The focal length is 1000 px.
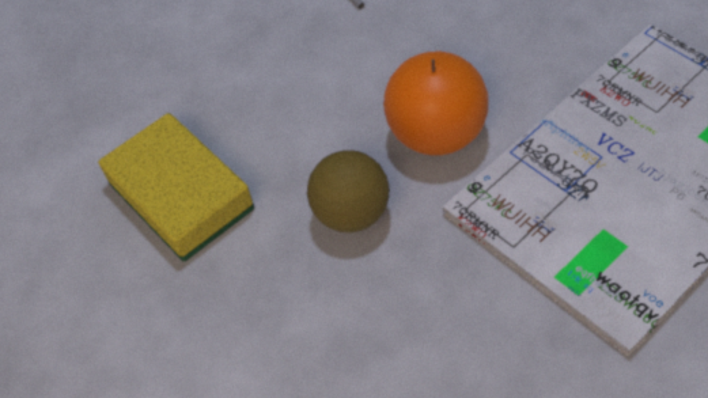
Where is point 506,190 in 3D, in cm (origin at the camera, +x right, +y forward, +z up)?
(10.6, 69.2, 0.6)

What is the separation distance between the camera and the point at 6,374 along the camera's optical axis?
2.184 feet

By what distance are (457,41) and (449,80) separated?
0.123 m

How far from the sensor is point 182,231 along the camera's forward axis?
68.0 cm

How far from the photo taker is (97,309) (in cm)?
68.6

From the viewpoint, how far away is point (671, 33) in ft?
2.531

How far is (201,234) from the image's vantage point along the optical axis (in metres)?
0.693

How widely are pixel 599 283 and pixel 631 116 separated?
14.3cm

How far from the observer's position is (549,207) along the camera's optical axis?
0.680m

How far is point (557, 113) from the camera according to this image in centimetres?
72.6

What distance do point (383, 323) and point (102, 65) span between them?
33.8 cm

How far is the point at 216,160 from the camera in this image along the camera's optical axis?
0.711 m

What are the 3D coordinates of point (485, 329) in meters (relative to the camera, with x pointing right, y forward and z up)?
(0.085, 0.644, -0.084)

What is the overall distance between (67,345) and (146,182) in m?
0.122

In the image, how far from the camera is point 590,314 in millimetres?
630

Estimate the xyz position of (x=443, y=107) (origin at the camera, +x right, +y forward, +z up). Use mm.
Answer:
(61, 676, 62)
